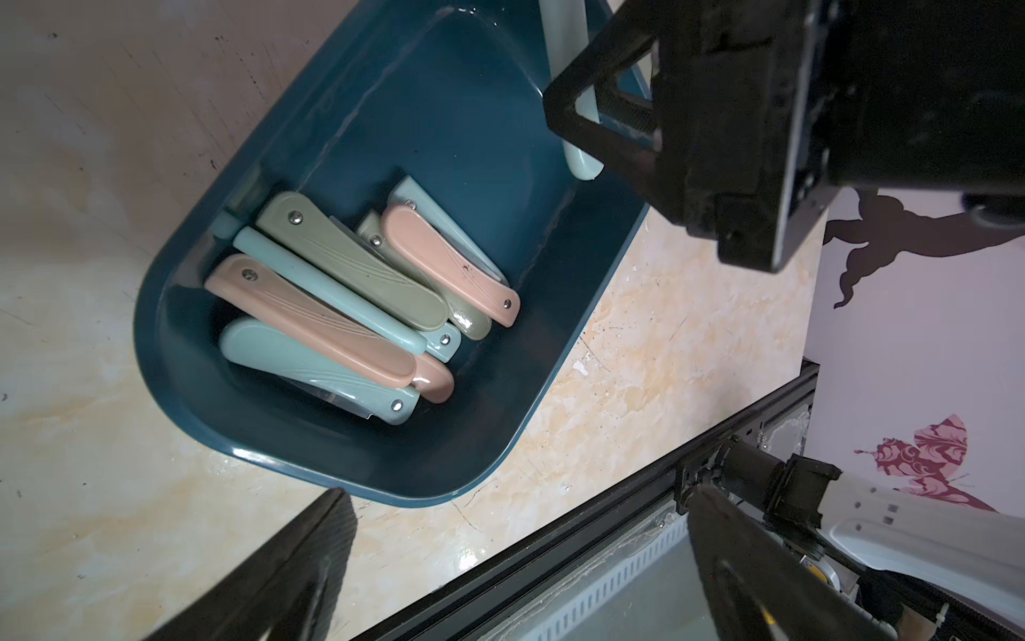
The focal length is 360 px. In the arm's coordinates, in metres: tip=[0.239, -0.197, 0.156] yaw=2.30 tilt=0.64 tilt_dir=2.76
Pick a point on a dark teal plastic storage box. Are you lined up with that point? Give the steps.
Dark teal plastic storage box: at (423, 100)
Spot straight below the gripper: (396, 377)
Gap right in the image ≈ 0.030 m
Gap up in the image ≈ 0.136 m
Image right, in the arm's axes = (cos(yaw), sin(yaw)) = (cos(2.30), sin(2.30)) = (-0.666, 0.746)
Image up, in the arm's axes = (-sin(yaw), cos(yaw)) = (-0.746, -0.666)
Move = gap right × image right + gap up × image up = 0.030 × (-0.666, 0.746) + 0.136 × (-0.746, -0.666) = (-0.121, -0.068) m
New position = tip + move = (0.239, -0.197) + (-0.121, -0.068) = (0.118, -0.265) m
Distance to move = √((-0.121)² + (-0.068)²) = 0.139 m
Lined up (within 0.02 m)? 0.139 ≥ 0.02, so no
